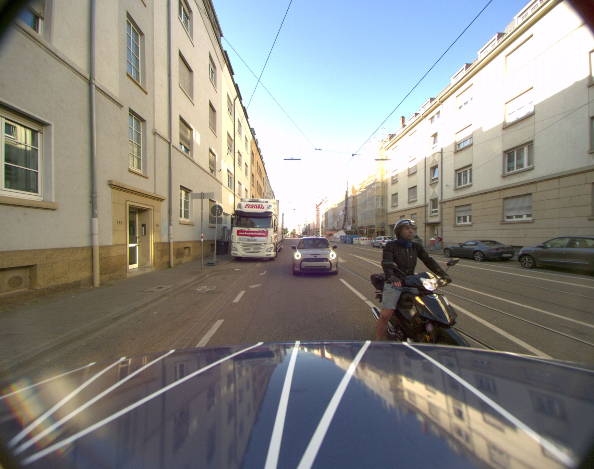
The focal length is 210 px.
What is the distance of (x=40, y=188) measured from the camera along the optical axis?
453 cm

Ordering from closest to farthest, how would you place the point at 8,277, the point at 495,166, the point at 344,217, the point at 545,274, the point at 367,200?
the point at 8,277 → the point at 545,274 → the point at 495,166 → the point at 367,200 → the point at 344,217

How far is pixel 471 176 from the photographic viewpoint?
1722 cm

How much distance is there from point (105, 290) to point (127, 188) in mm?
3284

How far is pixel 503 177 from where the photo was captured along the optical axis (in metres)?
14.2

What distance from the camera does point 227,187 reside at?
57.7 feet

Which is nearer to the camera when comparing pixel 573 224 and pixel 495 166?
pixel 573 224

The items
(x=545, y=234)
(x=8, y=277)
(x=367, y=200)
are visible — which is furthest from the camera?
(x=367, y=200)

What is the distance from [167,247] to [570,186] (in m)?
20.2

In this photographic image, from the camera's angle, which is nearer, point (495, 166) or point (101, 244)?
point (101, 244)

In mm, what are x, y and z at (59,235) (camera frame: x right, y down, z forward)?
(-5485, -29, 4794)

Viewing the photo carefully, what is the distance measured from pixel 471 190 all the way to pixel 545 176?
4.87 metres

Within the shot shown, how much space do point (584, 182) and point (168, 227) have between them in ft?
65.8

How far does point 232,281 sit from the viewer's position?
299 inches

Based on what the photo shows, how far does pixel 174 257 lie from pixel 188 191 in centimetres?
364

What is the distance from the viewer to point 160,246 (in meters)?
8.50

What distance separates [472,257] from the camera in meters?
12.6

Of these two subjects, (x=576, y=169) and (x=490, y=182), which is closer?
(x=576, y=169)

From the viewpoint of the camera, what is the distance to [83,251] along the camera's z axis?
211 inches

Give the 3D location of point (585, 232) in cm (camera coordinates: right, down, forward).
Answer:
(1429, -21, 1039)

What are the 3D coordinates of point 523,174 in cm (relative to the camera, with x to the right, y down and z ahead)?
(1419, -393, 1313)

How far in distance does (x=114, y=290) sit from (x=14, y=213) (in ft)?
9.01

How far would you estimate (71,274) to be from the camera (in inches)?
198
